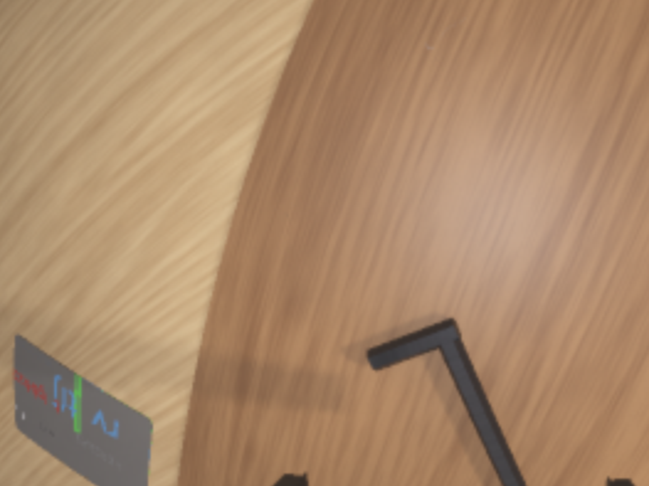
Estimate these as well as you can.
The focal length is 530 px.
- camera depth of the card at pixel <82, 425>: 217 millimetres.
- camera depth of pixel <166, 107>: 181 millimetres.
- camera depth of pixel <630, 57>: 129 millimetres.
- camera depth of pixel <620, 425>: 142 millimetres.
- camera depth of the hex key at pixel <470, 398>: 151 millimetres.
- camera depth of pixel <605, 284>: 139 millimetres.
